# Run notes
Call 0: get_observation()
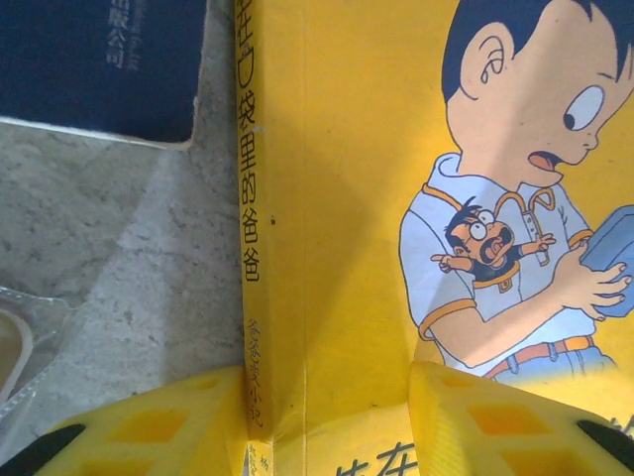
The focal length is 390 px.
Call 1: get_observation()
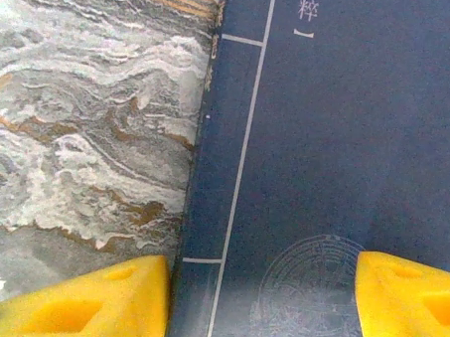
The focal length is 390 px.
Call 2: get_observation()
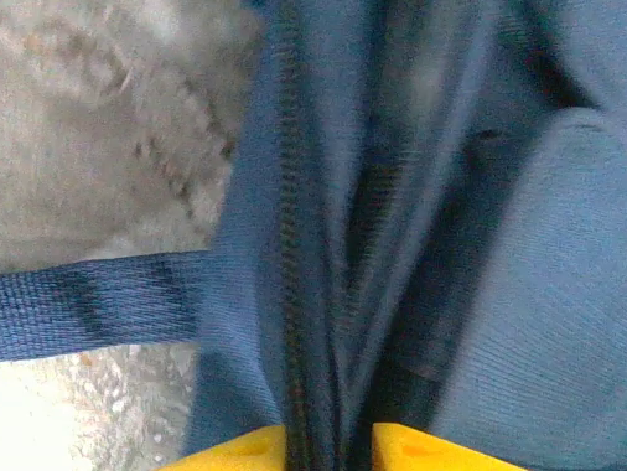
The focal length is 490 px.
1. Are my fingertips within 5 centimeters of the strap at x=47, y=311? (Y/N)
N
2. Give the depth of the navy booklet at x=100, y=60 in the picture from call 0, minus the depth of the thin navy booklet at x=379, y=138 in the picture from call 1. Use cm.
-3 centimeters
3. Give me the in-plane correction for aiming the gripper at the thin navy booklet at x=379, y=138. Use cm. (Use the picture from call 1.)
right: 3 centimeters, then up: 3 centimeters
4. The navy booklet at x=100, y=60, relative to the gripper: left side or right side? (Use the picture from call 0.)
left
